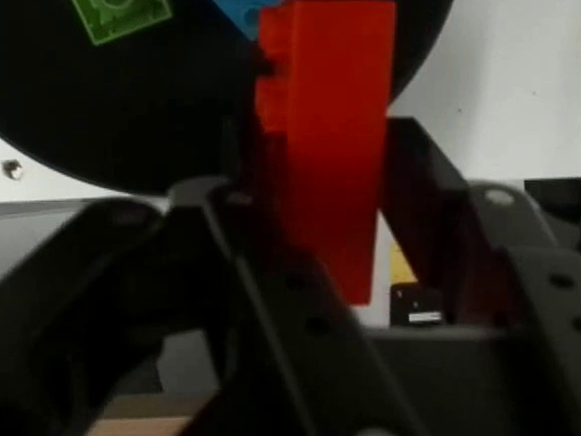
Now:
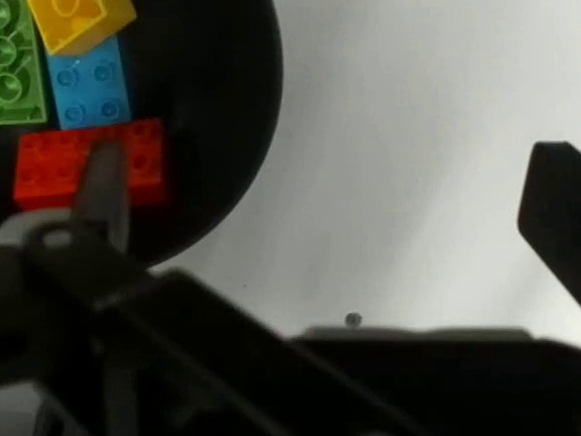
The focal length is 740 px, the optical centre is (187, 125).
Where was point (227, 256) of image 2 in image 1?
[430, 84]
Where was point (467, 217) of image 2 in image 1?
out of view
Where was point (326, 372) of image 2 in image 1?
on the gripper
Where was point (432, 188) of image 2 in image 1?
out of view
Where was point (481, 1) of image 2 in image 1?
out of view
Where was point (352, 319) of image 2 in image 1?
out of view
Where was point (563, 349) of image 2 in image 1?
on the gripper
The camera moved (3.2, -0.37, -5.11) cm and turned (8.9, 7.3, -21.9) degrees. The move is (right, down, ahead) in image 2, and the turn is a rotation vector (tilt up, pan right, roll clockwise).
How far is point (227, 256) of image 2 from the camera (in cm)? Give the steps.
Match in image 1: (430, 84)
Lens distortion: small
Corrected for the turn = (430, 84) rotated by (-8.9, -7.3, 21.9) degrees = (310, 270)
Shift in x = 310 − 227 = 83 px
Pixels from centre = 310 − 187 = 123 px
Depth = (focal length × move right − pixels from centre × move ahead) / shift = (740 × 3.2 − 123 × (-5.11)) / 83 = (2368 − (-628.53)) / 83 = 2996.53 / 83 = 36.1 cm
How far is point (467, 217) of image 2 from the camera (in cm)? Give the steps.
Match in image 1: out of view, so can't triangulate
Depth ≈ 34.1 cm
